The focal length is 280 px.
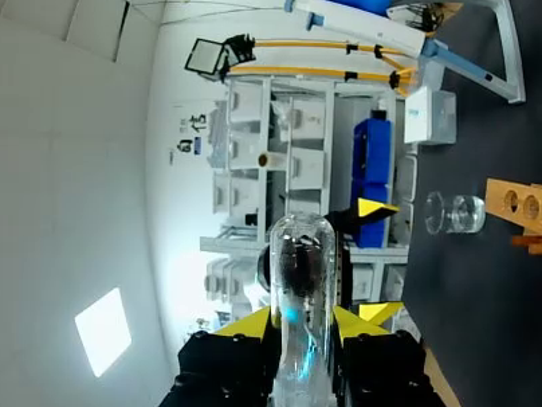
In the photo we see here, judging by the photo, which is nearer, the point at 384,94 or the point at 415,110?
the point at 415,110

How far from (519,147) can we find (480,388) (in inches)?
13.77

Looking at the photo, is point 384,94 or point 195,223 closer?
point 384,94

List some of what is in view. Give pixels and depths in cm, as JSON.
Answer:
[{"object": "test tube", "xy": [302, 351], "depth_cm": 9.9}]

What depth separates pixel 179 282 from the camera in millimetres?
2692

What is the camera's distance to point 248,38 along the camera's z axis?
174.7 cm

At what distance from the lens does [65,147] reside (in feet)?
5.039

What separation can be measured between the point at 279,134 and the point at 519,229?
176.0 cm

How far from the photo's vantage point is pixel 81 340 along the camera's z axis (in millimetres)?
1586

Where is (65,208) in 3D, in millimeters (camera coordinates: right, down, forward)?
(-1443, 31, 1589)

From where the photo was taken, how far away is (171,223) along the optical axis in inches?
102.30

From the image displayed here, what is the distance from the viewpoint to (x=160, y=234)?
2.637m

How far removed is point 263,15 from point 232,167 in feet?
4.864

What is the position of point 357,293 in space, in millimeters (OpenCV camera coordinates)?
(627, 665, 1944)

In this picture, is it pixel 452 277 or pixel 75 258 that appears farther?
pixel 75 258

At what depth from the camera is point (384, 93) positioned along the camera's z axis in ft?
5.809

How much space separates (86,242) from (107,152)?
2.385ft

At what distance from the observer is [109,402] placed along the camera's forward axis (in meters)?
1.764
